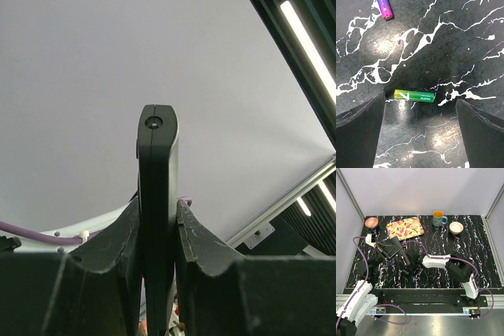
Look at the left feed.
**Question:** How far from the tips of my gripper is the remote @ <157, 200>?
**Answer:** about 54 mm

